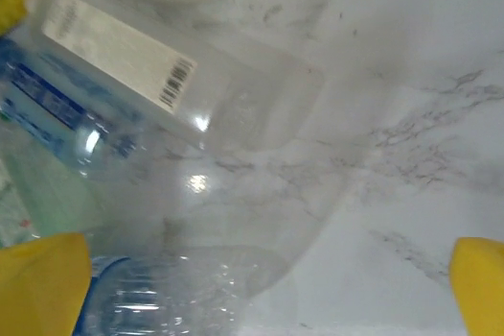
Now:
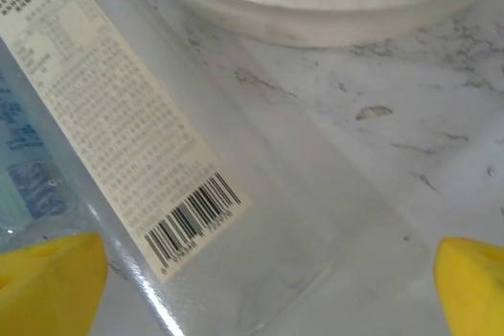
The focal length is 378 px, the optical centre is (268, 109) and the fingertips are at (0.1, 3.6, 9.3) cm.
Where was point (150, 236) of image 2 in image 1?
[161, 97]
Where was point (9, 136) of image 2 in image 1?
[86, 92]
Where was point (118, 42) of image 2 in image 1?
[119, 24]
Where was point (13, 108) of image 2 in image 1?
[86, 81]
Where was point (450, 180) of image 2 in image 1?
[322, 30]
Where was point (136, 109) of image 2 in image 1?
[137, 49]
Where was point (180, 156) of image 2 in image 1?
[162, 59]
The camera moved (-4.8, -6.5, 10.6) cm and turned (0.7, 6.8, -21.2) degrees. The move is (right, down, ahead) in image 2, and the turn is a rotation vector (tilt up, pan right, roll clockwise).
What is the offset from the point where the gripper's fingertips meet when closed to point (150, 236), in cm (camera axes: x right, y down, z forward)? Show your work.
In image 1: (161, 97)
Lens distortion: small
With the camera's turn undone = (161, 97) rotated by (-0.7, -6.8, 21.2) degrees = (123, 53)
Shift in y = 53 − 236 = -183 px
Pixels from centre = 53 − 109 = -56 px
Depth = (focal length × move down − pixels from centre × move ahead) ÷ shift = (378 × (-6.5) − (-56) × 10.6) ÷ (-183) = (-2457 − (-593.6)) ÷ (-183) = -1863.4 ÷ (-183) = 10.2 cm
Right of the camera = (x − centre x) × depth ÷ focal length = (150 − 268) × 10.2 ÷ 378 = -3.2 cm
Down from the camera = (y − centre y) × depth ÷ focal length = (236 − 109) × 10.2 ÷ 378 = 3.4 cm
Offset = (right, down, depth) − fingertips = (-3.2, 3.4, 10.2) − (0.1, 3.6, 9.3) = (-3.3, -0.2, 0.9) cm
Is that point where the fingertips would close? maybe
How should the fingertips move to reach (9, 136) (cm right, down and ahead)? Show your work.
In image 1: (86, 92)
Lens distortion: small
With the camera's turn undone = (86, 92) rotated by (-0.7, -6.8, 21.2) degrees = (48, 18)
Shift in y = 18 − 136 = -118 px
Pixels from centre = 18 − 109 = -91 px
Depth = (focal length × move down − pixels from centre × move ahead) ÷ shift = (378 × (-6.5) − (-91) × 10.6) ÷ (-118) = (-2457 − (-964.6)) ÷ (-118) = -1492.4 ÷ (-118) = 12.6 cm
Right of the camera = (x − centre x) × depth ÷ focal length = (9 − 268) × 12.6 ÷ 378 = -8.6 cm
Down from the camera = (y − centre y) × depth ÷ focal length = (136 − 109) × 12.6 ÷ 378 = 0.9 cm
Offset = (right, down, depth) − fingertips = (-8.6, 0.9, 12.6) − (0.1, 3.6, 9.3) = (-8.7, -2.7, 3.3) cm
Is that point where the fingertips would close? no
